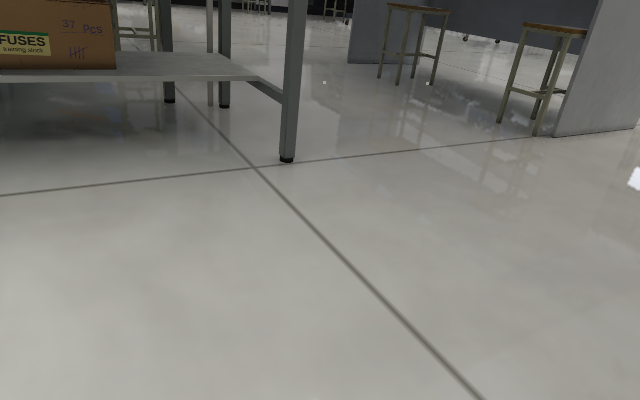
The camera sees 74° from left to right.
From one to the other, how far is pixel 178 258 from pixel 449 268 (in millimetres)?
553

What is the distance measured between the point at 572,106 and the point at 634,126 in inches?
25.69

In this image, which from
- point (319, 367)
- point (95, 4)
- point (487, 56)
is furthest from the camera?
point (487, 56)

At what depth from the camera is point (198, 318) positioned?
69.3cm

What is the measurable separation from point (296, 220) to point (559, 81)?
3.373 meters

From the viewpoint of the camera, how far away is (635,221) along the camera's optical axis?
1206 mm

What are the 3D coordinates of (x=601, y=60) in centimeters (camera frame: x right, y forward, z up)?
(120.3, 182.3, 59.6)

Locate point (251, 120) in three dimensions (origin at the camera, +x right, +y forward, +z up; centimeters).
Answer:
(-26.9, 167.6, 31.3)

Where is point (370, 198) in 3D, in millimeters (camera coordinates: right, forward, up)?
(137, 1159, 4)

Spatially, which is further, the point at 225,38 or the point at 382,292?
the point at 225,38

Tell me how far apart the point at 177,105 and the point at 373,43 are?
1.943 metres

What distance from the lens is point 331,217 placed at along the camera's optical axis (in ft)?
3.417

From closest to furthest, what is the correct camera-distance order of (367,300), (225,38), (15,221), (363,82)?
(367,300) → (15,221) → (225,38) → (363,82)

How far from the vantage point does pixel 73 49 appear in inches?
46.34

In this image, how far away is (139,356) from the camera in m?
0.613

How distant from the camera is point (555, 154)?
5.560ft

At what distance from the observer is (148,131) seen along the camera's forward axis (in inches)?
56.88

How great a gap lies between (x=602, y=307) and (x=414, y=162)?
0.737m

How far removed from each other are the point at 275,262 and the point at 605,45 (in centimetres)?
177.0

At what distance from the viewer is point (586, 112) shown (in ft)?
6.383

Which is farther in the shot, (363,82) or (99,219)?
(363,82)

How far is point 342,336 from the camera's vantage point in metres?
0.690
